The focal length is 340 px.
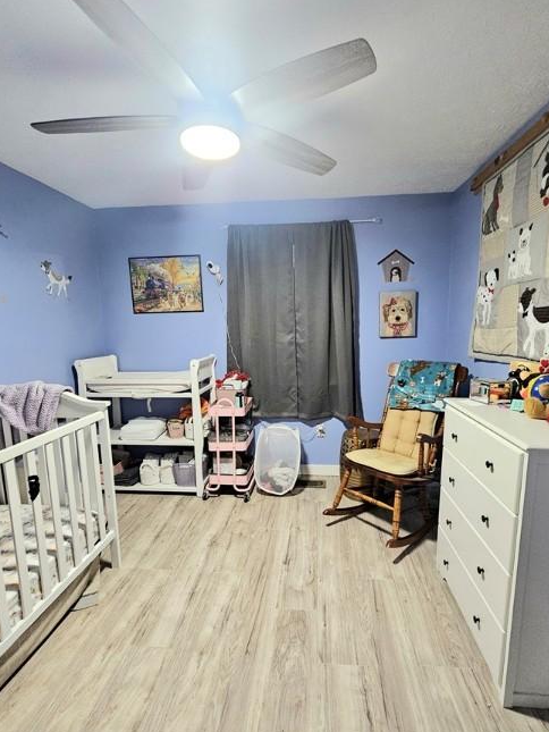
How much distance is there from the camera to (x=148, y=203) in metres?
2.82

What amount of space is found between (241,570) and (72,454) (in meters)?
1.06

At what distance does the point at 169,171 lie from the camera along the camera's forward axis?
2241 mm

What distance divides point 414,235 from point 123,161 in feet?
6.93

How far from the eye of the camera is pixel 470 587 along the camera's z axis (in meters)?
1.35

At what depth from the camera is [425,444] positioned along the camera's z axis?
203 centimetres

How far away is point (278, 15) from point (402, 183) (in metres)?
1.59

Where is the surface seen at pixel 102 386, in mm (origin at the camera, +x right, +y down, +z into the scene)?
(-1331, 164, 2682)

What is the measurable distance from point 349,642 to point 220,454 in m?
1.60

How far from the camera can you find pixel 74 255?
2716mm

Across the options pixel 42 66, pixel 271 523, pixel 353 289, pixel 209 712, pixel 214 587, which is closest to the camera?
pixel 209 712

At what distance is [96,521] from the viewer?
181 centimetres

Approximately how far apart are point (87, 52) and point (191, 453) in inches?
93.0

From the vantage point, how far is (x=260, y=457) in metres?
2.70

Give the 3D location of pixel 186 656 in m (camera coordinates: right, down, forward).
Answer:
(-0.35, 1.17, 1.34)

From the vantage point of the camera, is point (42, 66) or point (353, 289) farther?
point (353, 289)

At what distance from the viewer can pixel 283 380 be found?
113 inches

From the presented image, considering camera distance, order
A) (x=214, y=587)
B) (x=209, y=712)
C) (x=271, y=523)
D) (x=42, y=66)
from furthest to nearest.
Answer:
(x=271, y=523)
(x=214, y=587)
(x=42, y=66)
(x=209, y=712)

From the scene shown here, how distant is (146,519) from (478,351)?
8.25ft

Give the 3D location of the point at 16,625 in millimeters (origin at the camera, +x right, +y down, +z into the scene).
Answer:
(-950, 961, 1258)

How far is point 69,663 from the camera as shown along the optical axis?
52.5 inches

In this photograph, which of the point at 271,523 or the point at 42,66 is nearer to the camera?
the point at 42,66

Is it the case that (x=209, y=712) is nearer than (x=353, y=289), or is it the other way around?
(x=209, y=712)
